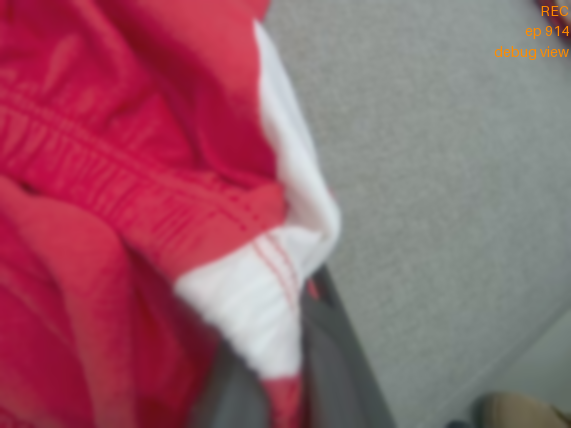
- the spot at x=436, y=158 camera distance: 184 mm
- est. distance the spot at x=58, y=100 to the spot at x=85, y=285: 50 mm
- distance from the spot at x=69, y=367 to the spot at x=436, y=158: 166 mm
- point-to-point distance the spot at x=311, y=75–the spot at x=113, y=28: 79 mm
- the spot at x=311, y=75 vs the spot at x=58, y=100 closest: The spot at x=58, y=100
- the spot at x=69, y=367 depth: 90 mm
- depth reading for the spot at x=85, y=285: 89 mm
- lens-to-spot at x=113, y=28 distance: 107 mm
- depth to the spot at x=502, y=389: 563 mm
